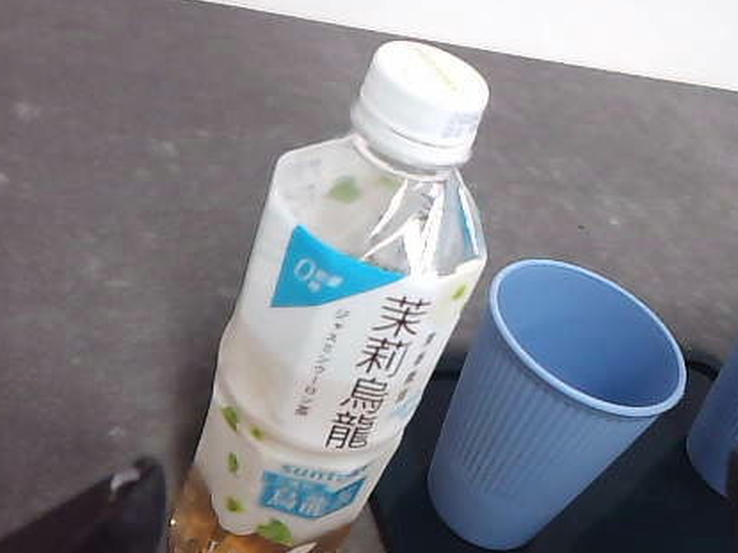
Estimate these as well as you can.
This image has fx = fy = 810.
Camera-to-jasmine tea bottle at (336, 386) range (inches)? Roughly 9 inches
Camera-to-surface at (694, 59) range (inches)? Roughly 36 inches
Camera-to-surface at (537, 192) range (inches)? Roughly 25 inches
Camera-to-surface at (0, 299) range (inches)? Roughly 15 inches
